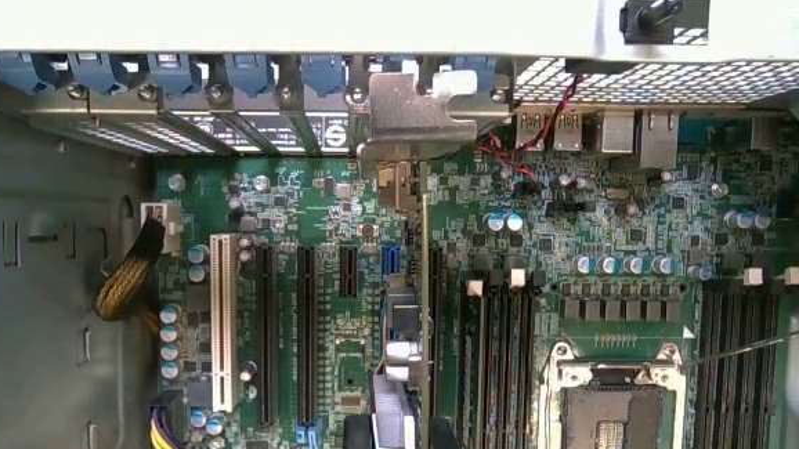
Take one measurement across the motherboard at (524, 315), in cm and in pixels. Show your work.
Physical size ≈ 31.1 cm
Edge pixels: (160, 293), (776, 331)
Size in the image = sqrt((776 - 160)^2 + (331 - 293)^2) = 617 px
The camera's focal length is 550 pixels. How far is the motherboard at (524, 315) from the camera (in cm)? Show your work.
Distance from the camera = focal length * physical size / size in the image = 550 * 31.1 / 617 = 27.7 cm
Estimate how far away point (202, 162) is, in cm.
26.7
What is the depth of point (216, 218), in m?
0.27
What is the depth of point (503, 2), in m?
0.12
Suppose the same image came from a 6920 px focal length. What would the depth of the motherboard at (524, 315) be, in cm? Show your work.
Distance from the camera = focal length * physical size / size in the image = 6920 * 31.1 / 617 = 348.8 cm
